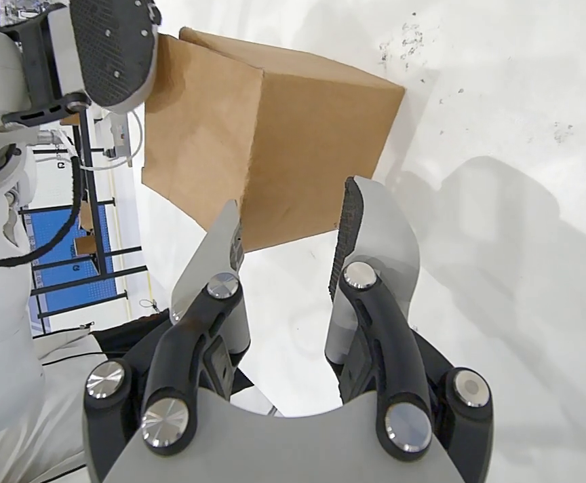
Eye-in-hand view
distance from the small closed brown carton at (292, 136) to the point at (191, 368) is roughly 0.085 m
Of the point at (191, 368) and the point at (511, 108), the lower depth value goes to the point at (191, 368).
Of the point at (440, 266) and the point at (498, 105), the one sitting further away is the point at (440, 266).
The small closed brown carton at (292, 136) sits 0.121 m from the camera.
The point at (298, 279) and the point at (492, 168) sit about 0.157 m from each other.
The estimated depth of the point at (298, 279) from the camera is 0.246 m.
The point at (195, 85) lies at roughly 0.123 m from the camera.
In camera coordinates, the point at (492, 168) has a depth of 0.121 m.
